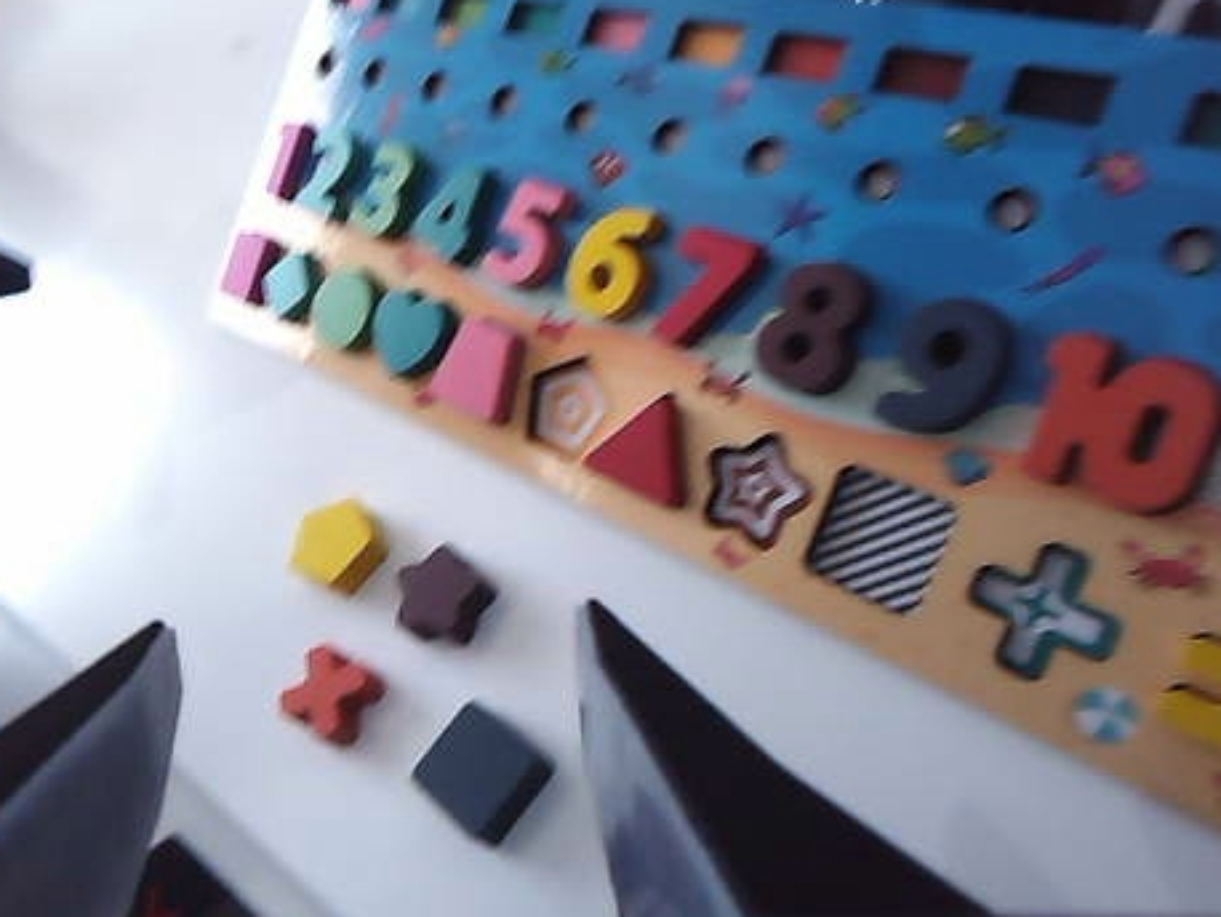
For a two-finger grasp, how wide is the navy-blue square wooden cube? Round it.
about 3 centimetres
